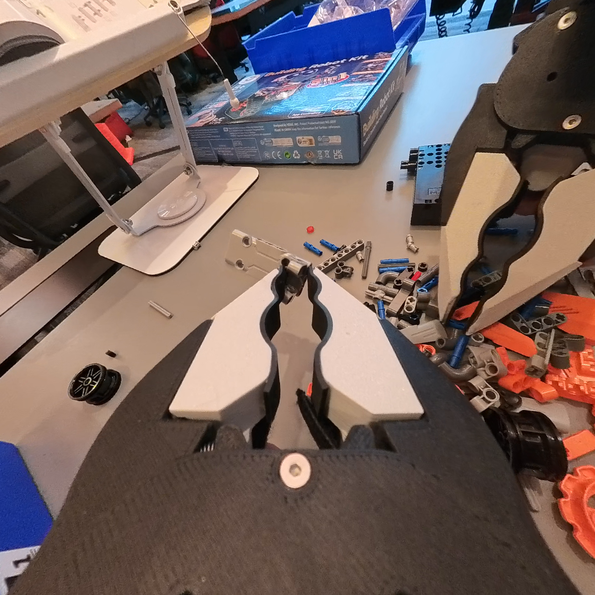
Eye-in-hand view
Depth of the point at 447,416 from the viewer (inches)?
2.5
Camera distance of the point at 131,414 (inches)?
2.5
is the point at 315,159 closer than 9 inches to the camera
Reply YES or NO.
NO
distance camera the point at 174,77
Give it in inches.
115.9
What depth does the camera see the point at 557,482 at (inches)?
4.9
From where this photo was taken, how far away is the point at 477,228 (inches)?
5.6
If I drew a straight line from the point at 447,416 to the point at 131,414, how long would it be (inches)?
3.1
